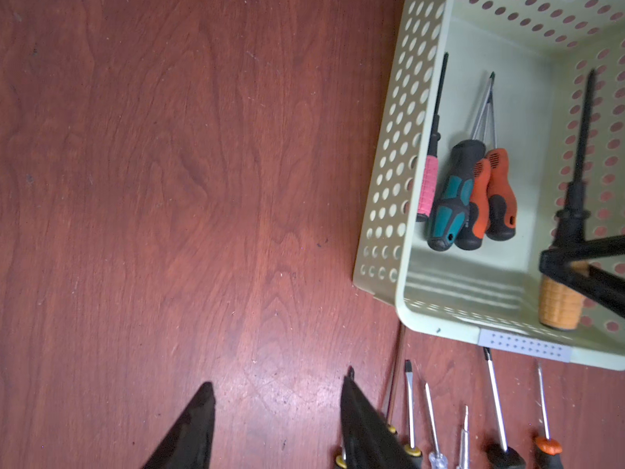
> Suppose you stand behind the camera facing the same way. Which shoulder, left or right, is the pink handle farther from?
Left
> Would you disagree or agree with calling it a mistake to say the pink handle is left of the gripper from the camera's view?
Agree
